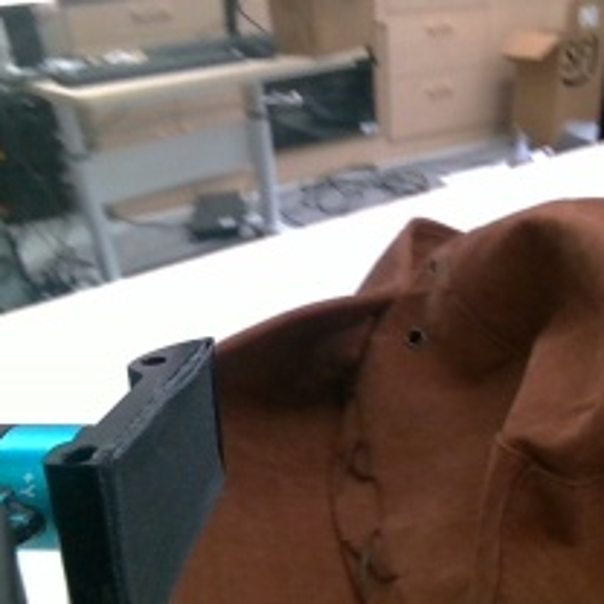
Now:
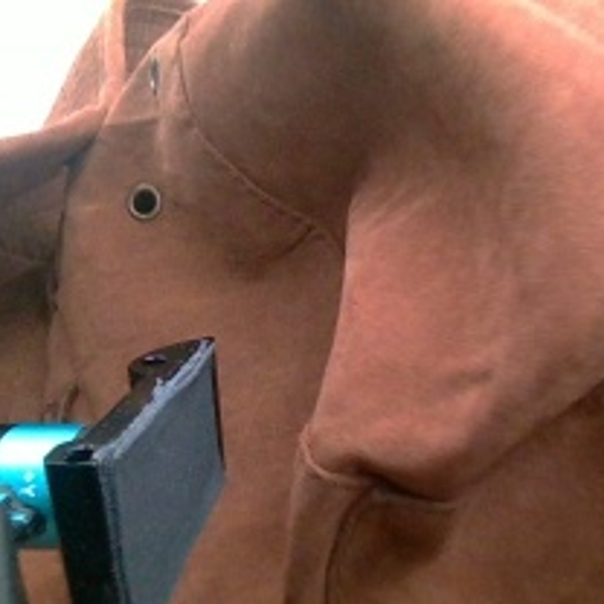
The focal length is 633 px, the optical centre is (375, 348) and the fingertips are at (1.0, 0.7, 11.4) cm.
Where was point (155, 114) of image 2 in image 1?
[430, 288]
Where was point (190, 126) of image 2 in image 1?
[450, 294]
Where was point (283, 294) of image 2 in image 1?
[492, 393]
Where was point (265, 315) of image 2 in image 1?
[481, 405]
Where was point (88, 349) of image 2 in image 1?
[372, 417]
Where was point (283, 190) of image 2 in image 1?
[499, 330]
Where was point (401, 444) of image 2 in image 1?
[546, 434]
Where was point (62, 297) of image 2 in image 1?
[360, 389]
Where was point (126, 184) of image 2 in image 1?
[405, 326]
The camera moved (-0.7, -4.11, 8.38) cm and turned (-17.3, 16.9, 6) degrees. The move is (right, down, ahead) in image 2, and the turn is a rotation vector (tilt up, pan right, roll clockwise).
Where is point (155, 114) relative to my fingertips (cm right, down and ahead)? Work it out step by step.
In image 1: (430, 288)
Lens distortion: small
Without the rotation = (430, 288) rotated by (17.3, -16.9, -6) degrees = (219, 83)
Parallax in x = 219 - 155 = 64 px
Pixels from centre = 219 - 375 = -156 px
Depth = (focal length * move right - pixels from centre * move ahead) / parallax = (633 * (-0.7) - (-156) * 8.38) / 64 = (-443.1 - (-1307.28)) / 64 = 864.18 / 64 = 13.5 cm
Right of the camera = (x - centre x) * depth / focal length = (155 - 375) * 13.5 / 633 = -4.7 cm
Down from the camera = (y - centre y) * depth / focal length = (114 - 348) * 13.5 / 633 = -5.0 cm
From the fingertips = (right, down, depth) - fingertips = (-4.7, -5.0, 13.5) - (1.0, 0.7, 11.4) = (-5.7, -5.7, 2.1) cm
Between the fingers? no
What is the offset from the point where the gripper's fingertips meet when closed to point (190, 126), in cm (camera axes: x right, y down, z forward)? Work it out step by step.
In image 1: (450, 294)
Lens distortion: small
Without the rotation = (450, 294) rotated by (17.3, -16.9, -6) degrees = (242, 89)
Parallax in x = 242 - 190 = 52 px
Pixels from centre = 242 - 375 = -133 px
Depth = (focal length * move right - pixels from centre * move ahead) / parallax = (633 * (-0.7) - (-133) * 8.38) / 52 = (-443.1 - (-1114.54)) / 52 = 671.44 / 52 = 12.9 cm
Right of the camera = (x - centre x) * depth / focal length = (190 - 375) * 12.9 / 633 = -3.8 cm
Down from the camera = (y - centre y) * depth / focal length = (126 - 348) * 12.9 / 633 = -4.5 cm
From the fingertips = (right, down, depth) - fingertips = (-3.8, -4.5, 12.9) - (1.0, 0.7, 11.4) = (-4.8, -5.2, 1.5) cm
Between the fingers? no
